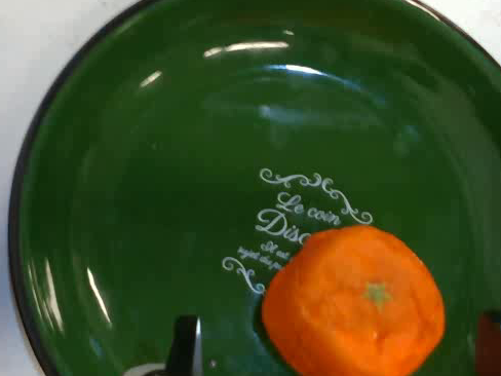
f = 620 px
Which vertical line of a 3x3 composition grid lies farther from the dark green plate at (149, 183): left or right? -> right
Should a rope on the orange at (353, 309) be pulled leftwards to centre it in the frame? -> yes
